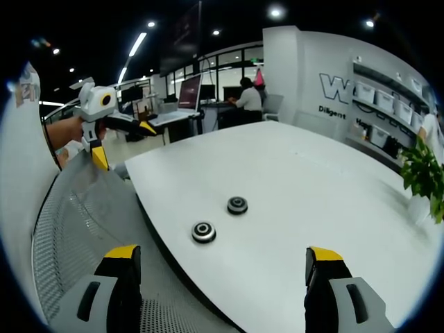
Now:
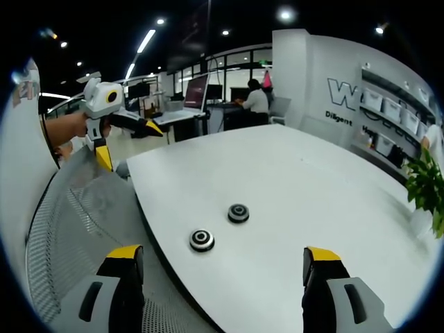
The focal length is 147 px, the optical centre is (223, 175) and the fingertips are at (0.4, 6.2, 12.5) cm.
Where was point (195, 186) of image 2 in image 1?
[194, 183]
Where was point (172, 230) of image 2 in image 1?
[173, 224]
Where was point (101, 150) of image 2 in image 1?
[97, 151]
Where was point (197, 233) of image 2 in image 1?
[199, 225]
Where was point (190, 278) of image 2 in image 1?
[194, 270]
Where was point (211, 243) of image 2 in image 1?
[212, 235]
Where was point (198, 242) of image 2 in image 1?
[200, 234]
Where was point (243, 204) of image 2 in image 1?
[241, 196]
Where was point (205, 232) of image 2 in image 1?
[207, 224]
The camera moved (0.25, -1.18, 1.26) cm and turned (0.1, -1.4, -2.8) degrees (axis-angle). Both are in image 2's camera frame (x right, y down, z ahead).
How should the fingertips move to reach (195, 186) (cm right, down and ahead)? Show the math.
In image 1: (194, 183)
Lens distortion: small
Corrected for the turn = (194, 183) rotated by (-0.1, 1.4, 2.8) degrees = (197, 182)
Shift in y = 182 - 186 = -4 px, too small to triangulate
Estimated depth: about 38.2 cm
Right of the camera: about -7.4 cm
Down from the camera: about 3.0 cm
From the fingertips = (right, down, depth) - fingertips = (-7.4, 3.0, 38.2) - (0.4, 6.2, 12.5) = (-7.8, -3.2, 25.7) cm
Between the fingers? no
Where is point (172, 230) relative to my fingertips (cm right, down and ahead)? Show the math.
In image 1: (173, 224)
Lens distortion: small
Corrected for the turn = (173, 224) rotated by (-0.1, 1.4, 2.8) degrees = (175, 221)
Shift in y = 221 - 230 = -9 px, too small to triangulate
Estimated depth: about 25.9 cm
Right of the camera: about -10.0 cm
Down from the camera: about 10.7 cm
From the fingertips = (right, down, depth) - fingertips = (-10.0, 10.7, 25.9) - (0.4, 6.2, 12.5) = (-10.4, 4.5, 13.4) cm
Between the fingers? no
